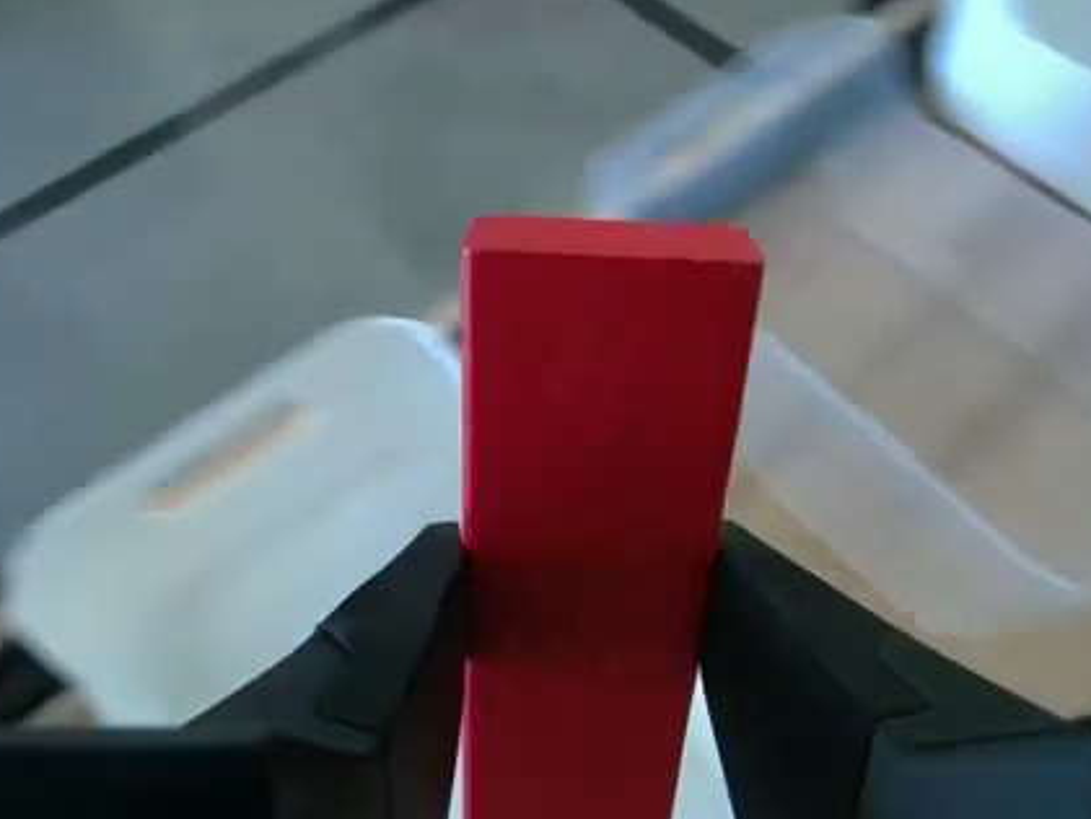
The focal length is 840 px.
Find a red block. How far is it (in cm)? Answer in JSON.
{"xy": [607, 301], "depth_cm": 8.1}
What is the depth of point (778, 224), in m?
0.36
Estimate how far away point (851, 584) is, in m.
0.29
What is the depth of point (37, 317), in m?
1.49
